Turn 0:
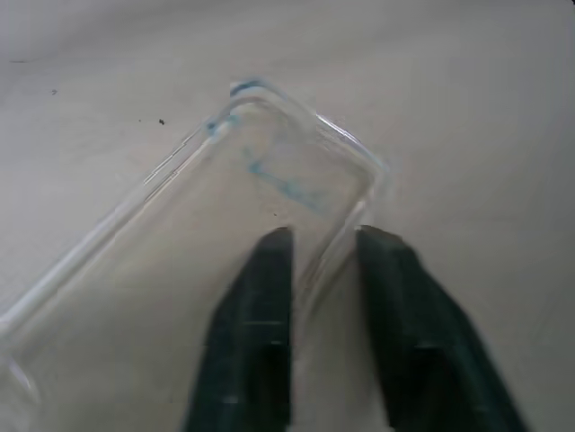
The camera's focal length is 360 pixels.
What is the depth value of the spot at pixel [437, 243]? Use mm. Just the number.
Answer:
96
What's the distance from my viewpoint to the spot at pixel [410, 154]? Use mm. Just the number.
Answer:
107
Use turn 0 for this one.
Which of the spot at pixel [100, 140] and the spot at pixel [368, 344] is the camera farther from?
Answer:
spot at pixel [100, 140]
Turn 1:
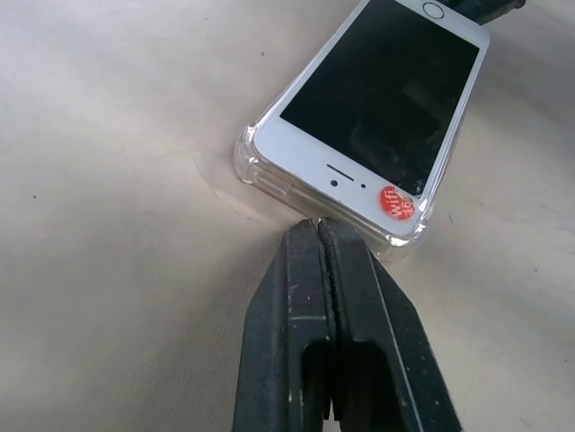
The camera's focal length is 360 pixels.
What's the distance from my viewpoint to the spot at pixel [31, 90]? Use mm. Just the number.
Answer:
105
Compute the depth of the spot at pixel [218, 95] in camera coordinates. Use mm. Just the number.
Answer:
117
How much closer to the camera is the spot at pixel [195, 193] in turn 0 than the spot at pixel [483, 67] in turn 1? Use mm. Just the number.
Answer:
56
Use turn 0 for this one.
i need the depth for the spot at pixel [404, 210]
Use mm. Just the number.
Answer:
101
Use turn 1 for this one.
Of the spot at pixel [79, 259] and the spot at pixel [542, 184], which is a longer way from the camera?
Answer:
spot at pixel [542, 184]
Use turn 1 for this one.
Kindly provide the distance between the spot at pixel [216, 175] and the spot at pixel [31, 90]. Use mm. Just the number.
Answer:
61
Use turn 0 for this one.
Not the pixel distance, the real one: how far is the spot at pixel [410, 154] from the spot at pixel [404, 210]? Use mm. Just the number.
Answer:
18
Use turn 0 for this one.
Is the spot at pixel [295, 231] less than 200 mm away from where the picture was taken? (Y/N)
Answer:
Y.
